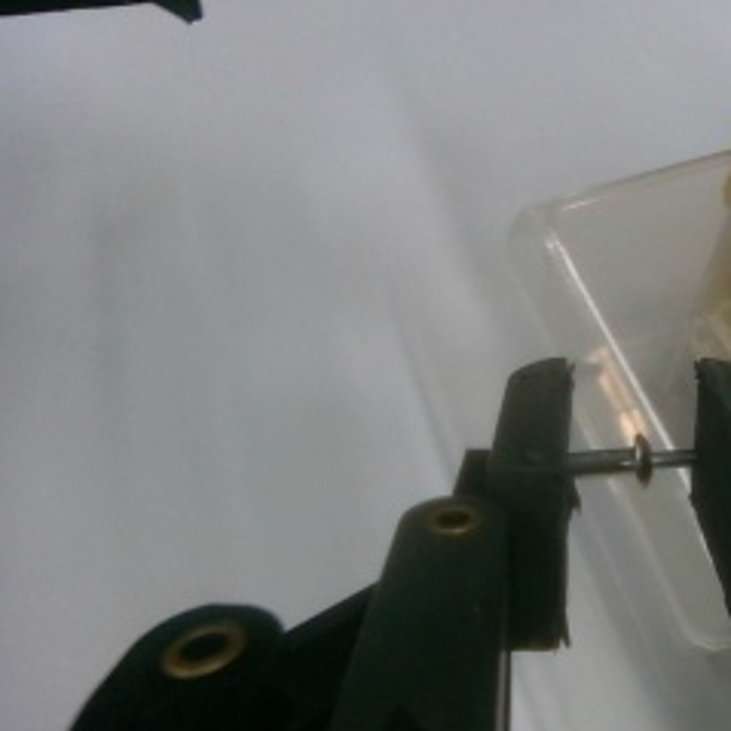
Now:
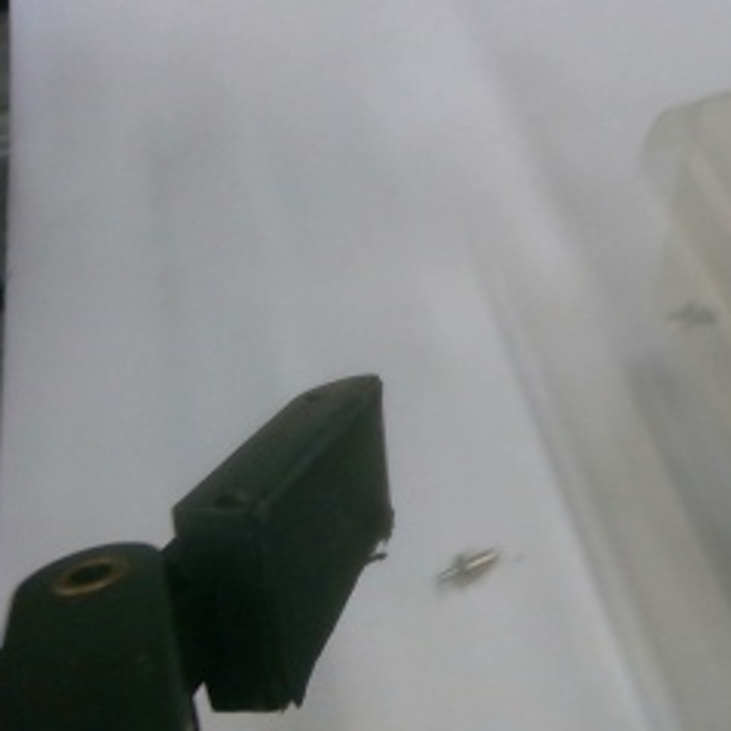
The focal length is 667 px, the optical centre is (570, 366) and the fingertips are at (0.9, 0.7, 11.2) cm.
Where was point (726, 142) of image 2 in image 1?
[590, 229]
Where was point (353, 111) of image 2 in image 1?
[289, 185]
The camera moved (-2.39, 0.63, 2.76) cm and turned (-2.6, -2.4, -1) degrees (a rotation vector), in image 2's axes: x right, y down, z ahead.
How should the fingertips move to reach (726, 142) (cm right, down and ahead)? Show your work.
In image 1: (590, 229)
Lens distortion: small
With the camera's turn undone = (590, 229) rotated by (2.6, 2.4, 1) degrees = (621, 197)
Shift in x = 621 − 726 = -105 px
Pixels from centre = 621 − 570 = 51 px
Depth = (focal length × move right − pixels from centre × move ahead) ÷ shift = (667 × (-2.39) − 51 × 2.76) ÷ (-105) = (-1594.13 − 140.76) ÷ (-105) = -1734.89 ÷ (-105) = 16.5 cm
Right of the camera = (x − centre x) × depth ÷ focal length = (726 − 570) × 16.5 ÷ 667 = 3.9 cm
Down from the camera = (y − centre y) × depth ÷ focal length = (142 − 366) × 16.5 ÷ 667 = -5.5 cm
From the fingertips = (right, down, depth) − fingertips = (3.9, -5.5, 16.5) − (0.9, 0.7, 11.2) = (3.0, -6.2, 5.3) cm
Between the fingers? no
